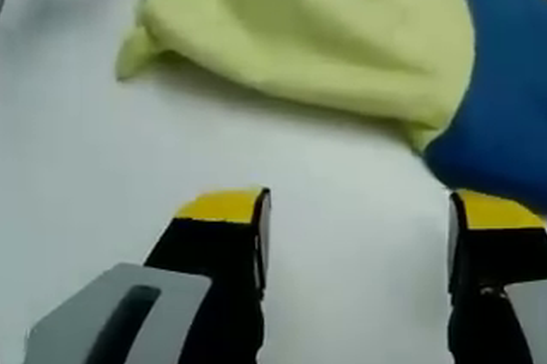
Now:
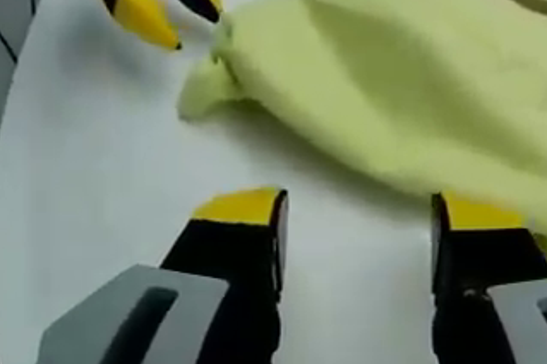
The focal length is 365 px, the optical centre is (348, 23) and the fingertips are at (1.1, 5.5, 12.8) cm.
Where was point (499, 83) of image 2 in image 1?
[367, 12]
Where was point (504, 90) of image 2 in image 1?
[371, 16]
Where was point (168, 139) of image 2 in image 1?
[110, 95]
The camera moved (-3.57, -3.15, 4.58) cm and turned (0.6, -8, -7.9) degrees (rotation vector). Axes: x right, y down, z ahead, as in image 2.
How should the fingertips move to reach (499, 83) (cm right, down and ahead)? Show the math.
Same point in image 1: (367, 12)
Lens distortion: too large to triangulate
Estimated depth ≈ 16.1 cm
Right of the camera ≈ 7.2 cm
Down from the camera ≈ 2.8 cm
Offset = (right, down, depth) - fingertips = (7.2, 2.8, 16.1) - (1.1, 5.5, 12.8) = (6.1, -2.7, 3.3) cm
Would closing now pinch that exact spot? no
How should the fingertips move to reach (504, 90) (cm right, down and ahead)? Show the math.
Same point in image 1: (371, 16)
Lens distortion: too large to triangulate
Estimated depth ≈ 16.0 cm
Right of the camera ≈ 7.4 cm
Down from the camera ≈ 3.2 cm
Offset = (right, down, depth) - fingertips = (7.4, 3.2, 16.0) - (1.1, 5.5, 12.8) = (6.3, -2.3, 3.2) cm
Would closing now pinch that exact spot? no
